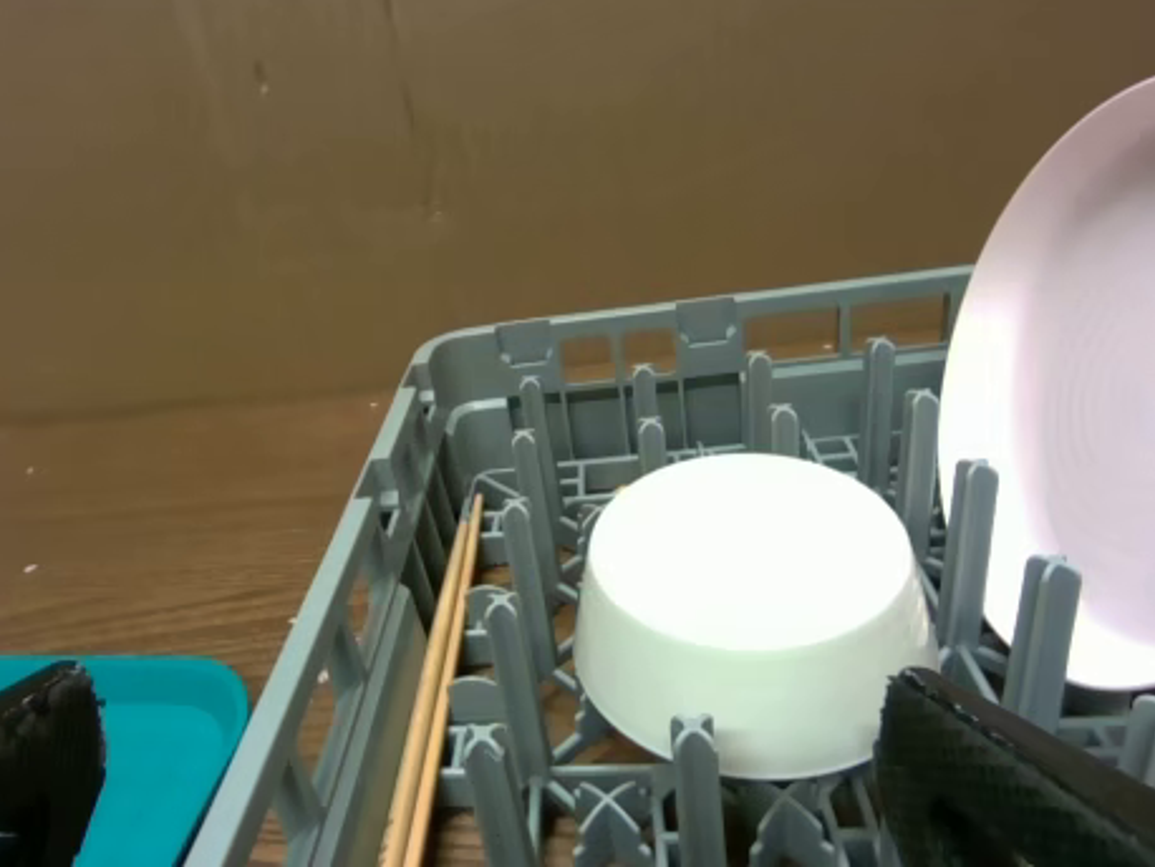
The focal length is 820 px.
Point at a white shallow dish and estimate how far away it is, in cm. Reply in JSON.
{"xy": [1125, 364], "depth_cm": 26.1}
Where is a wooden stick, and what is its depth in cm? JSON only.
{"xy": [457, 626], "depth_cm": 35.5}
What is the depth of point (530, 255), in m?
0.597
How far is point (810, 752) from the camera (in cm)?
22.3
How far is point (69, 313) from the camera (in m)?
0.671
